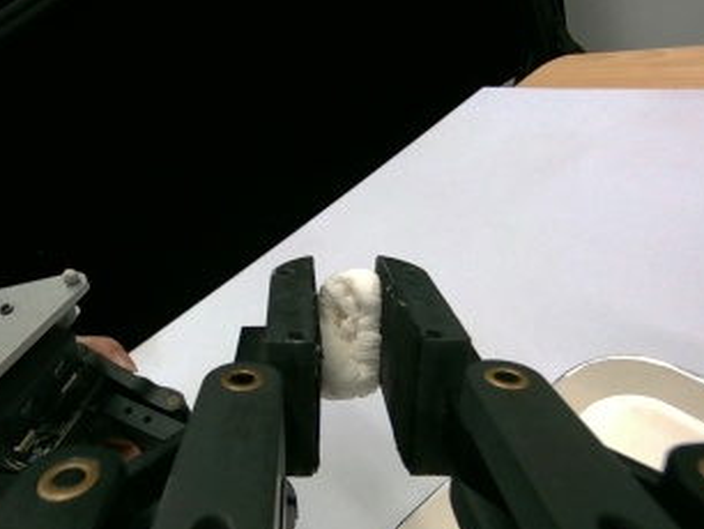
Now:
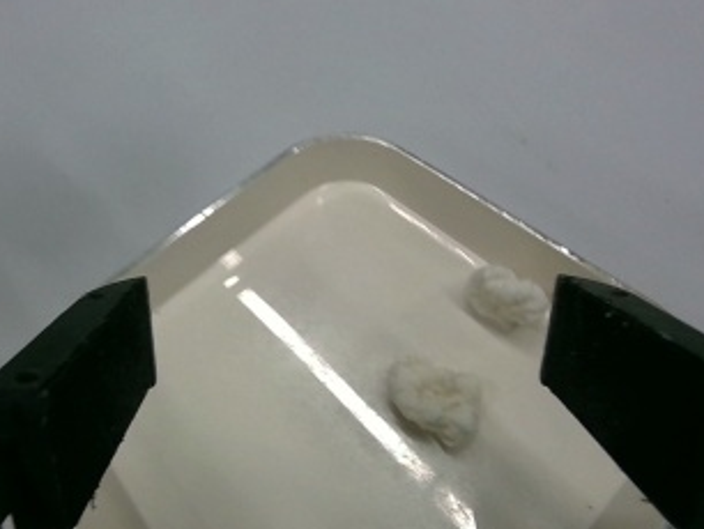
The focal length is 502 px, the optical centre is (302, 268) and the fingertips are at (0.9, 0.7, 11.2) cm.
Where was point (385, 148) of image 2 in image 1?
[661, 366]
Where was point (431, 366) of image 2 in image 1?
out of view
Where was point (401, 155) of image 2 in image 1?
[680, 373]
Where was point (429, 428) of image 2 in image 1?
out of view
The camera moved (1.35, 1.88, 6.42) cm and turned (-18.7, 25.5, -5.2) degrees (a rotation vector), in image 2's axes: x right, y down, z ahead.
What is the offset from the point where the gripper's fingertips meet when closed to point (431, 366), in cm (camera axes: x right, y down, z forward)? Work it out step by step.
In image 1: out of view, so can't triangulate
Depth by eye ≈ 14.0 cm
Right of the camera = (x − centre x) × depth ÷ focal length = (431 − 302) × 14.0 ÷ 502 = 3.6 cm
Down from the camera = (y − centre y) × depth ÷ focal length = (366 − 268) × 14.0 ÷ 502 = 2.7 cm
Offset = (right, down, depth) − fingertips = (3.6, 2.7, 14.0) − (0.9, 0.7, 11.2) = (2.7, 2.0, 2.8) cm
Is that point where the fingertips would close? no
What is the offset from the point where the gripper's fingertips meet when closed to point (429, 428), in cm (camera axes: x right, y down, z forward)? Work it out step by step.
In image 1: out of view, so can't triangulate
Depth by eye ≈ 13.2 cm
Right of the camera = (x − centre x) × depth ÷ focal length = (429 − 302) × 13.2 ÷ 502 = 3.3 cm
Down from the camera = (y − centre y) × depth ÷ focal length = (428 − 268) × 13.2 ÷ 502 = 4.2 cm
Offset = (right, down, depth) − fingertips = (3.3, 4.2, 13.2) − (0.9, 0.7, 11.2) = (2.4, 3.5, 2.0) cm
Is that point where the fingertips would close? no
